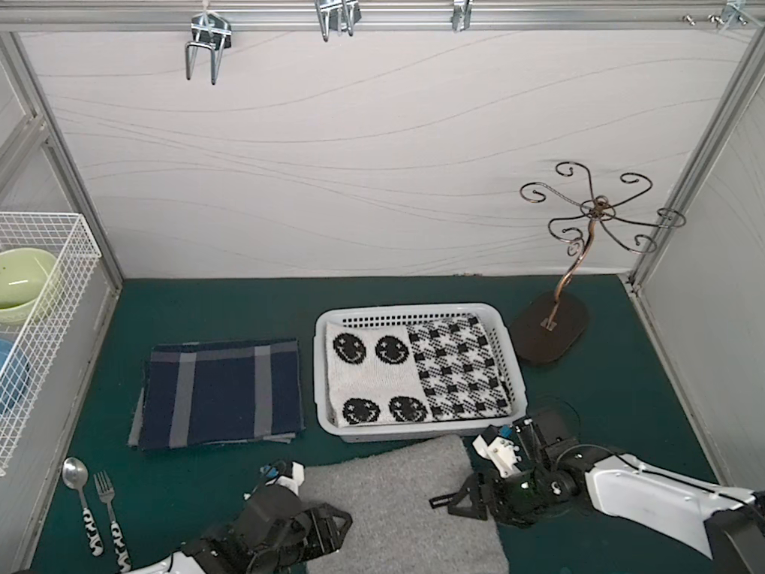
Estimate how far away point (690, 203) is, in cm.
108.4
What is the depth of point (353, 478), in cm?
88.3
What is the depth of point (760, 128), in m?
0.912
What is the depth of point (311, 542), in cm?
75.7
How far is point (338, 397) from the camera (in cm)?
91.3
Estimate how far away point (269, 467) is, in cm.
80.6
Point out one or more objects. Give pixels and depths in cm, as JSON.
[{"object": "navy striped folded scarf", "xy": [191, 393], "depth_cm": 101.3}, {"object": "copper wire jewelry stand", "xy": [549, 327], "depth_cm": 112.4}, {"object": "metal fork", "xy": [104, 488], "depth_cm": 91.9}, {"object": "green ceramic bowl", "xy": [6, 285], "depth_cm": 74.6}]
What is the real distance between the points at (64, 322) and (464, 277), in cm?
83.5
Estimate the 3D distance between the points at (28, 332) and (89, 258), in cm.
18.6
